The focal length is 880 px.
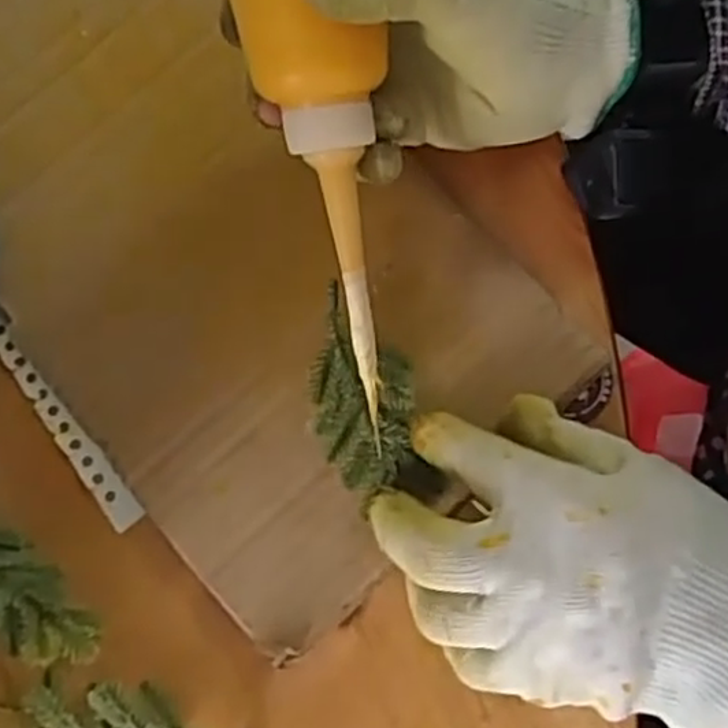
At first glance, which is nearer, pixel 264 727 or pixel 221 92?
pixel 264 727

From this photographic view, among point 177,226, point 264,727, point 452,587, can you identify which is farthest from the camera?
point 177,226

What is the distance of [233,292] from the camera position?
1.207 feet

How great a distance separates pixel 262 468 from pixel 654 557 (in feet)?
0.50

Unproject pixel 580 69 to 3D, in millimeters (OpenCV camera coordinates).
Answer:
(76, -104, 299)

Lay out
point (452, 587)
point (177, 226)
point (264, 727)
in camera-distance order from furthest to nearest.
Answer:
point (177, 226) > point (264, 727) > point (452, 587)

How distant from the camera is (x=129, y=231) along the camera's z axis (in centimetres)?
37.7

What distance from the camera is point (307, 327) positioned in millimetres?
358

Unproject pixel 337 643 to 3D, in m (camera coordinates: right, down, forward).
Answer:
(-0.009, 0.102, 0.336)

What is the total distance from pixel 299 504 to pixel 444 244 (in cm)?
11.4

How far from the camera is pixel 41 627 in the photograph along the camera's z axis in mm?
339

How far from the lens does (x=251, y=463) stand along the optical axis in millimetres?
349

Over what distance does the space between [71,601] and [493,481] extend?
17.2cm

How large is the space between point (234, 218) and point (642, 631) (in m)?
0.22

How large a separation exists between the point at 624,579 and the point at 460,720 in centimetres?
10.5

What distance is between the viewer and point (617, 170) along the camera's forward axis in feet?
1.05

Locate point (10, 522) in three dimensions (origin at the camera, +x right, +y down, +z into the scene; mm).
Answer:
(-136, 60, 370)

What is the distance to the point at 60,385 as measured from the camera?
0.37 meters

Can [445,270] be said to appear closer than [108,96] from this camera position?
Yes

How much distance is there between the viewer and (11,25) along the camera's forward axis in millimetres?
399

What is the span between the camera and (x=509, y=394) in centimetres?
32.9

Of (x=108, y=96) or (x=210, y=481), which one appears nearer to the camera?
(x=210, y=481)
